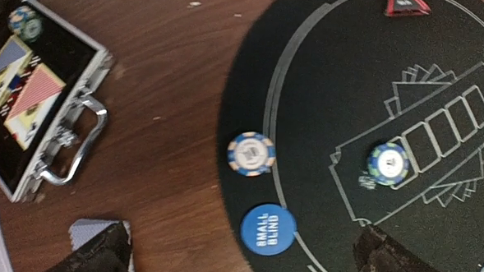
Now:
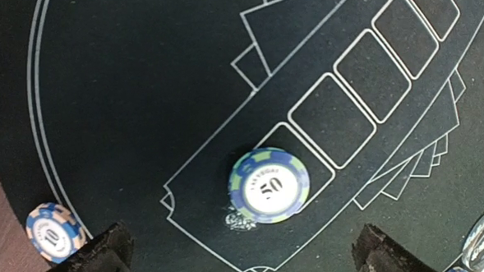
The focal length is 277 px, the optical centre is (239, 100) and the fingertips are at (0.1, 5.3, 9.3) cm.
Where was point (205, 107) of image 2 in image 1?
[370, 116]
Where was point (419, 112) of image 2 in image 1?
[462, 160]
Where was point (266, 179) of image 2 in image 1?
[390, 157]
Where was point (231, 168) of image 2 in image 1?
[372, 149]
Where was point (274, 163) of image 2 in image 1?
[395, 151]
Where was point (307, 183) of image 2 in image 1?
[407, 167]
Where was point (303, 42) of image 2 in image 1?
[416, 105]
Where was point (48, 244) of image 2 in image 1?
[242, 157]
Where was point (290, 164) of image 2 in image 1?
[402, 154]
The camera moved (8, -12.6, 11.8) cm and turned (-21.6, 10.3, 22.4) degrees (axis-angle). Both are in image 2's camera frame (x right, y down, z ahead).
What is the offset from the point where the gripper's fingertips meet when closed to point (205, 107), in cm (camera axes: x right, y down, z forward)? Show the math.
In image 1: (370, 116)
Lens distortion: large, but it mostly cancels out here
Corrected for the turn = (370, 116) rotated by (21.6, -10.3, -22.4) degrees = (298, -30)
Shift in y = -30 − 107 = -137 px
Pixels from centre = -30 − 100 = -130 px
Depth = (focal length × move down − pixels from centre × move ahead) / shift = (277 × (-12.6) − (-130) × 11.8) / (-137) = (-3490.2 − (-1534)) / (-137) = -1956.2 / (-137) = 14.3 cm
Right of the camera = (x − centre x) × depth / focal length = (205 − 239) × 14.3 / 277 = -1.8 cm
Down from the camera = (y − centre y) × depth / focal length = (107 − 100) × 14.3 / 277 = 0.4 cm
Offset = (right, down, depth) − fingertips = (-1.8, 0.4, 14.3) − (0.1, 5.3, 9.3) = (-1.9, -4.9, 5.0) cm
Between the fingers? no
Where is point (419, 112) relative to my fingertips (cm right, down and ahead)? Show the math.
In image 1: (462, 160)
Lens distortion: too large to triangulate
Depth by eye ≈ 14.6 cm
Right of the camera ≈ 11.1 cm
Down from the camera ≈ 0.7 cm
Offset = (right, down, depth) − fingertips = (11.1, 0.7, 14.6) − (0.1, 5.3, 9.3) = (11.0, -4.6, 5.3) cm
Between the fingers? no
